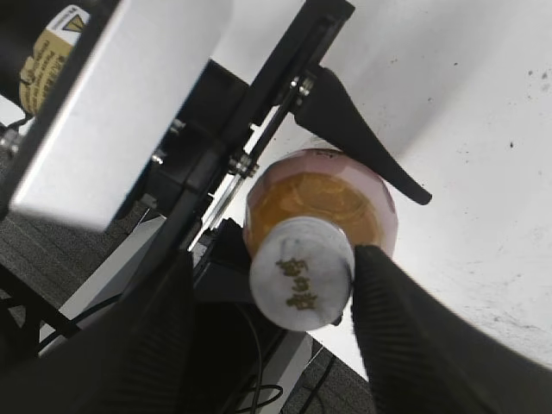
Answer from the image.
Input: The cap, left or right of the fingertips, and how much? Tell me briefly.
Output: My estimate is 0.8 cm right.
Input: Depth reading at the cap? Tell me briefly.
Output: I'd estimate 12.0 cm.
